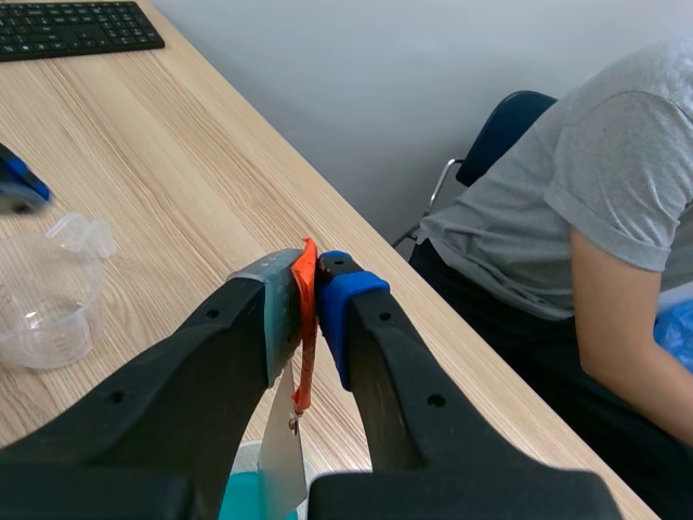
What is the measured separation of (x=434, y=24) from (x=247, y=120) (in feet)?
1.332

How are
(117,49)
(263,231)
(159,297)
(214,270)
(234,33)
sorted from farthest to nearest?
(234,33) > (117,49) > (263,231) > (214,270) > (159,297)

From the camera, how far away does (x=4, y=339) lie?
0.297 meters

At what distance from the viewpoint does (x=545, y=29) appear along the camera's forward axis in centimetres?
77.6

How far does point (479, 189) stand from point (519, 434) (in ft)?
1.546

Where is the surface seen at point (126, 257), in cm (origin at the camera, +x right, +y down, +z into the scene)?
(-24.2, 0.0, 44.7)

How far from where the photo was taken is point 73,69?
58.6 centimetres

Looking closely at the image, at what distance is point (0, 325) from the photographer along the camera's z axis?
0.355 m

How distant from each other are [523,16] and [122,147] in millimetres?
709

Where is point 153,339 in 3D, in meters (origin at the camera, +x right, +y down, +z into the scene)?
(-0.192, 0.079, 0.404)

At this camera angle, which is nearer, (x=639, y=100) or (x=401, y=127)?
(x=639, y=100)

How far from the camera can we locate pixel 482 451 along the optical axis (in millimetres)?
57

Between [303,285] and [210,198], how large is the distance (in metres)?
0.452

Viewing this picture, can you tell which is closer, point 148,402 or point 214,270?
point 148,402

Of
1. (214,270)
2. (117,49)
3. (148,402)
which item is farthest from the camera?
(117,49)

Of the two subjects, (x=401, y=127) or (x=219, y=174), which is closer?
(x=219, y=174)

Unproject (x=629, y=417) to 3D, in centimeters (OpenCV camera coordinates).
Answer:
(42.8, 24.8, 64.8)

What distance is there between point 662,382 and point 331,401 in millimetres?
422

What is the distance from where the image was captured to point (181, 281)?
0.450 meters

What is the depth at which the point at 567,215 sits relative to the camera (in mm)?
543

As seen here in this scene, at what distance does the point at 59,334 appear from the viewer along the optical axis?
0.314m

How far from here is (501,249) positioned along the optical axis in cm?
71.0

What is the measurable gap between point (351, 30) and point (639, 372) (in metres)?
0.721
